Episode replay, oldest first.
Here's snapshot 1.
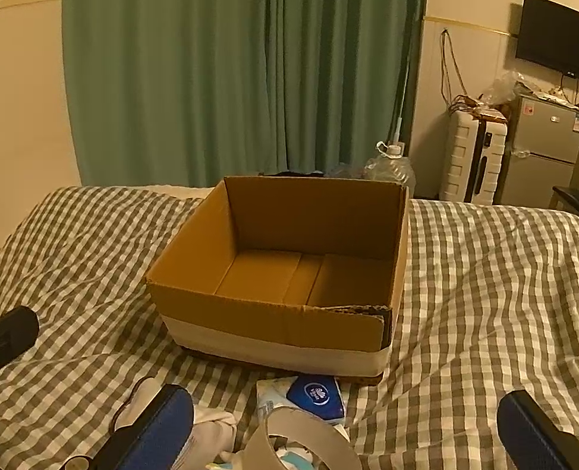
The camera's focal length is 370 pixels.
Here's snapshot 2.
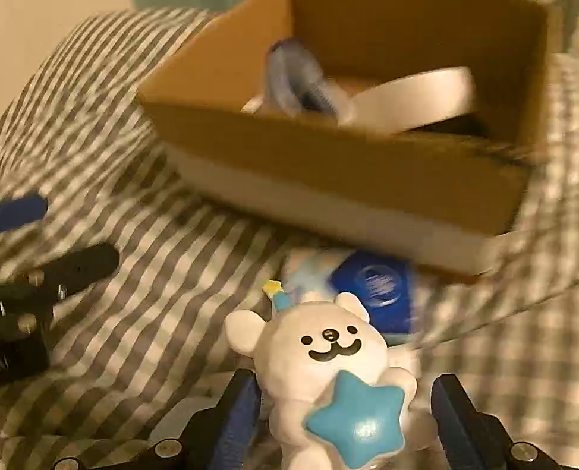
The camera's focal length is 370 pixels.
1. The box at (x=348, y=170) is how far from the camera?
around 15.9 centimeters
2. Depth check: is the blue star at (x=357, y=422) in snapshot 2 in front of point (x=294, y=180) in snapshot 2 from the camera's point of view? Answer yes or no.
yes
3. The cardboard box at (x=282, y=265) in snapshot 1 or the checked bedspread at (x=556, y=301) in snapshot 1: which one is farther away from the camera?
the cardboard box
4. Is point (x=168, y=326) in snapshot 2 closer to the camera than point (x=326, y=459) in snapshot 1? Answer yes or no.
yes
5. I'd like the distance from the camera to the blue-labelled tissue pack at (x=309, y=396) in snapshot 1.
around 29.5 centimeters
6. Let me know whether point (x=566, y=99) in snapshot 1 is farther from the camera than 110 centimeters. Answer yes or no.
yes
